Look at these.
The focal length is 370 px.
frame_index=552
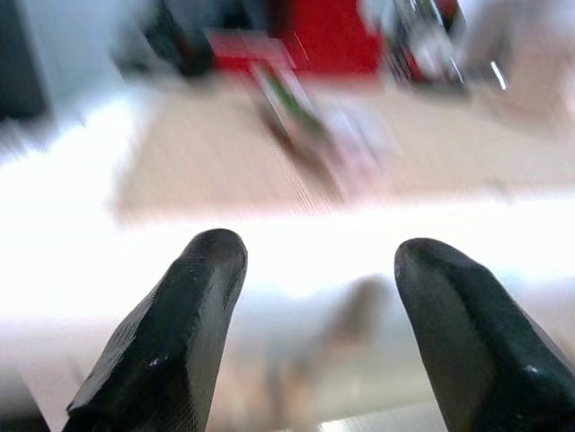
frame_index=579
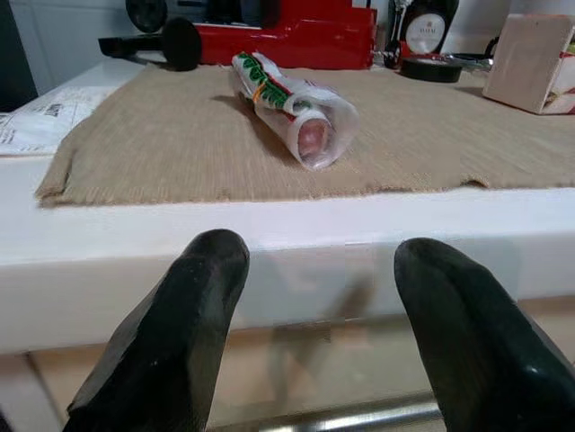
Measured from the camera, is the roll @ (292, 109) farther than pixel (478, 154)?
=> no
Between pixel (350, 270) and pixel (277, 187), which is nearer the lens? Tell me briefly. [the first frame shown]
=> That's pixel (350, 270).
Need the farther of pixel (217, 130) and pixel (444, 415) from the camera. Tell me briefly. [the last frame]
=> It's pixel (217, 130).
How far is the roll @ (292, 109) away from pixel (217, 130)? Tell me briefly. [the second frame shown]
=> That's roughly 2.3 inches.
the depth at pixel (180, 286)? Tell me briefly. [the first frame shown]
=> 2.7 inches, roughly.
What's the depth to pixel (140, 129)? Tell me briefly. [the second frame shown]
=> I'd estimate 8.1 inches.
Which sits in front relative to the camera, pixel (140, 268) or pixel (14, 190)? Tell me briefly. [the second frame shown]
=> The nearer one is pixel (140, 268).
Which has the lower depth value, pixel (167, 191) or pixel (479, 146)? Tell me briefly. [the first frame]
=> Pixel (167, 191) is in front.
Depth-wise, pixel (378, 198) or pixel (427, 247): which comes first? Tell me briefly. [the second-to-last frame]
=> Pixel (427, 247) is the nearer one.
